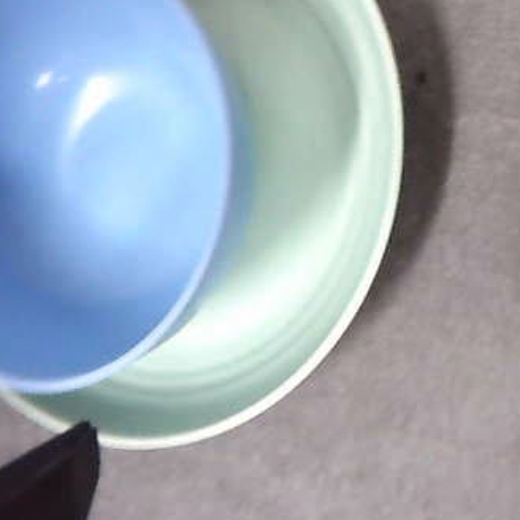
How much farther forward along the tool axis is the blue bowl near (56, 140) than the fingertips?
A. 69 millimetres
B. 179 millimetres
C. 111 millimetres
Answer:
B
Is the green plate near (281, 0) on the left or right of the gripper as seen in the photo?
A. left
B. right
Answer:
A
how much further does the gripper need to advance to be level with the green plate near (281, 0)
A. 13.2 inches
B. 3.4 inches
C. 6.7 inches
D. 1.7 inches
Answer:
C
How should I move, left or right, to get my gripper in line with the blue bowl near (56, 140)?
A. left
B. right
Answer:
A
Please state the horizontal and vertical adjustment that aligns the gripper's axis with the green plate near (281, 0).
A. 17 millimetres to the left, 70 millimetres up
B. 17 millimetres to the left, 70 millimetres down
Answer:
A
